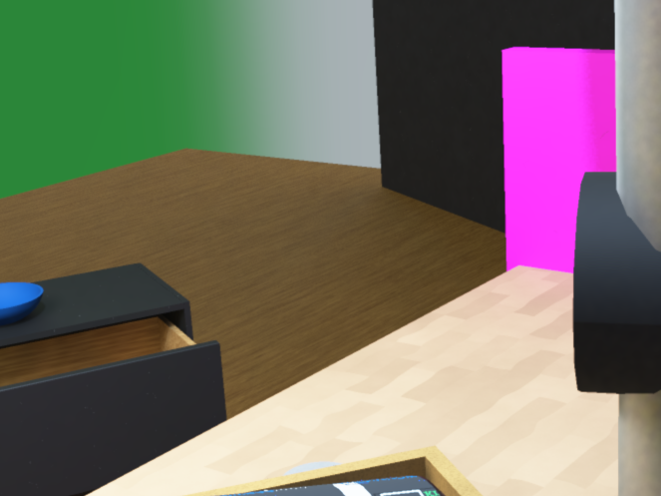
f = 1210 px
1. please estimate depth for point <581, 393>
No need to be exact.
approx. 772 millimetres
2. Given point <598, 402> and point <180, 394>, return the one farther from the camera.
point <180, 394>
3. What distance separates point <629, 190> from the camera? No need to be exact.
approx. 451 millimetres
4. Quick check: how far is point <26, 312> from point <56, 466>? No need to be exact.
approx. 217 millimetres
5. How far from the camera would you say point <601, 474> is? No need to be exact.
approx. 664 millimetres
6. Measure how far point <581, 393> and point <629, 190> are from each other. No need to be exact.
approx. 344 millimetres
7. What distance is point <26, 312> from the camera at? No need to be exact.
approx. 1485 millimetres
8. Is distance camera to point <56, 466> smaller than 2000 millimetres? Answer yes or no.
yes
